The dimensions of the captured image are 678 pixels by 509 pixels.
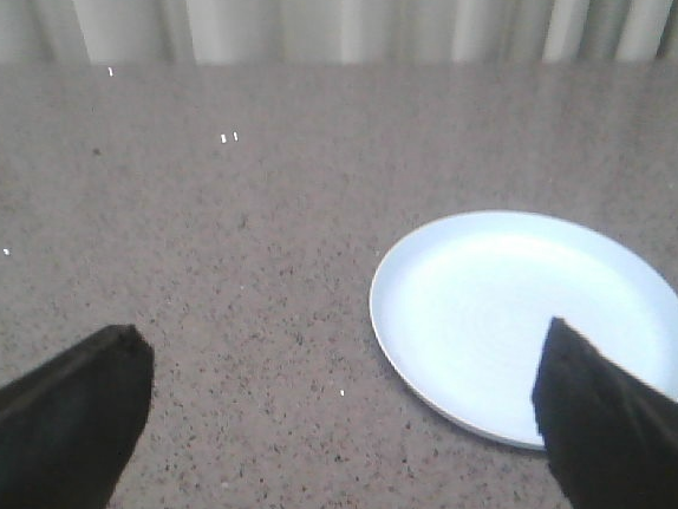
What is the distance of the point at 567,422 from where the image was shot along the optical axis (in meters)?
0.092

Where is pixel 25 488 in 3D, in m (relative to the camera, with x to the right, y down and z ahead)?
(-0.038, 0.029, 0.072)

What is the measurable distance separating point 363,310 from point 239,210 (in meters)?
0.143

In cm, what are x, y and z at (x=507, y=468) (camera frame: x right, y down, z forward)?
(8.4, 10.6, 29.2)

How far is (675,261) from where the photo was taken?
0.398m

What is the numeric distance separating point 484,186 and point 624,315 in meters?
0.155

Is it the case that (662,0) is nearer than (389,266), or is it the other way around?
(389,266)

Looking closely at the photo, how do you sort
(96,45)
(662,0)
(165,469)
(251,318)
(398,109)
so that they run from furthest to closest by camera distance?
(96,45), (662,0), (398,109), (251,318), (165,469)

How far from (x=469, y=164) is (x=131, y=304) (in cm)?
29.3

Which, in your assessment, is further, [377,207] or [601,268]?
[377,207]

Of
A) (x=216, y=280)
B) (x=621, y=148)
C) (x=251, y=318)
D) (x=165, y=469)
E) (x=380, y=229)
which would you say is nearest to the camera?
(x=165, y=469)

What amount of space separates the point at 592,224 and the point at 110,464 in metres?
0.410

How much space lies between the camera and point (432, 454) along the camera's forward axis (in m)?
0.298

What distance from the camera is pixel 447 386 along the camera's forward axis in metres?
0.328

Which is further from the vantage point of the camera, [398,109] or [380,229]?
[398,109]

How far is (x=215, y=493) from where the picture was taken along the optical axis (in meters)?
0.287

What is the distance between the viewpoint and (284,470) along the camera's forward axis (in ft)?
0.965

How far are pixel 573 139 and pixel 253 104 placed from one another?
0.312m

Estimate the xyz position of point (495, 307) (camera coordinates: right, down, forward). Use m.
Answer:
(0.100, 0.034, 0.372)

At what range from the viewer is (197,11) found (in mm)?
644

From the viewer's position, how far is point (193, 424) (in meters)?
0.315

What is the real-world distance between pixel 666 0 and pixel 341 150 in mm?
415

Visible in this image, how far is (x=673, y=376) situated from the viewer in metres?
0.316
